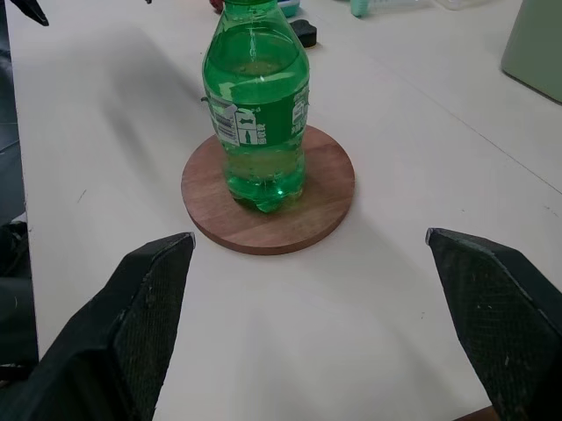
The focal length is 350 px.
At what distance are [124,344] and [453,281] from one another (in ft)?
0.25

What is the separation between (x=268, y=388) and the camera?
201 mm

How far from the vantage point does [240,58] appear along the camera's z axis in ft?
0.60

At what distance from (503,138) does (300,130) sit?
226 millimetres

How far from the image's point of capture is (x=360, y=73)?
0.40 metres

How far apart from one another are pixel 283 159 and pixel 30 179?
0.24 metres

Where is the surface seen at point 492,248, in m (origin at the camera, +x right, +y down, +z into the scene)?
(0.048, 0.008, 0.076)

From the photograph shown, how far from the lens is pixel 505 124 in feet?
1.11

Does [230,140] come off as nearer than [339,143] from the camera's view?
Yes

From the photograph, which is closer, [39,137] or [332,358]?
[332,358]

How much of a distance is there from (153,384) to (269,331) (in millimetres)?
159

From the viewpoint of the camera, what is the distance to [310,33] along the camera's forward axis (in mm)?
437

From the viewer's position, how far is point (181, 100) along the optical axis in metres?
0.38

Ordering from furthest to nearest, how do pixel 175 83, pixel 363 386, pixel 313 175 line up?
pixel 175 83, pixel 313 175, pixel 363 386

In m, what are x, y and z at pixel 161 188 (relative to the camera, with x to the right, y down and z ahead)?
(-0.098, -0.019, 0.295)

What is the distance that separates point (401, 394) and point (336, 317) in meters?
0.06

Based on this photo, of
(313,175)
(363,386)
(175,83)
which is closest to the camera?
(363,386)

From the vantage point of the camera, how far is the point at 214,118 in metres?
0.21

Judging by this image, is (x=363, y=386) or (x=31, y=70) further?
(x=31, y=70)

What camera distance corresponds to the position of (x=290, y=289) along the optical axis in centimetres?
23.8

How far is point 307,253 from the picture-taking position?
0.26 m

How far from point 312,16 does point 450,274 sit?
511mm

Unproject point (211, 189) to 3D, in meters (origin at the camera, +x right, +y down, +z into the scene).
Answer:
(-0.052, -0.017, 0.279)
